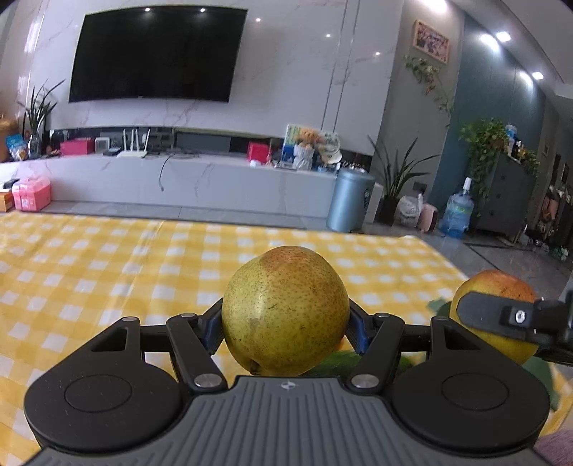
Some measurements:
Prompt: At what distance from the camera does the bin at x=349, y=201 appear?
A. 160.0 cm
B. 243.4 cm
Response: A

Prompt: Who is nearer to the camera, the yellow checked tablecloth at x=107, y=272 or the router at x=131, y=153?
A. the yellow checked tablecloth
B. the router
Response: A

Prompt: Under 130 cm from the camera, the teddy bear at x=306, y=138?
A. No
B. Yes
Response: A

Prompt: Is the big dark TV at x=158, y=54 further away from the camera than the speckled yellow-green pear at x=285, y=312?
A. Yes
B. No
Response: A

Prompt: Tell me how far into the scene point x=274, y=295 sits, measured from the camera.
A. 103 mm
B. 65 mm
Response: A

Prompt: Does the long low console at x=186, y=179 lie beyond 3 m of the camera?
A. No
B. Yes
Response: A

